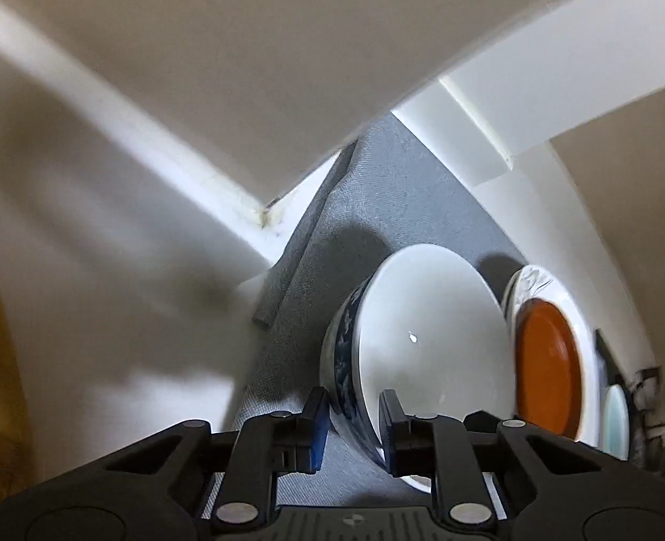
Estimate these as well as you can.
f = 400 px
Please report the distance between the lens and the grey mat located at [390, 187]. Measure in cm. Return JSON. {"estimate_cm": 27.1}
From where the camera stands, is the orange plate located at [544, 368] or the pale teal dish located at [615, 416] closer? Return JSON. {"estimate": "orange plate"}
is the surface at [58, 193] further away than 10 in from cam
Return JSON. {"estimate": false}
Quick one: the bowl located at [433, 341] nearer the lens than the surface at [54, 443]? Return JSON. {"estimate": false}
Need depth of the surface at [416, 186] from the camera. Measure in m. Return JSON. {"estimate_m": 0.291}
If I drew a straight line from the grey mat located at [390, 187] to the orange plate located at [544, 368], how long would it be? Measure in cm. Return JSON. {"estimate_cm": 21.7}
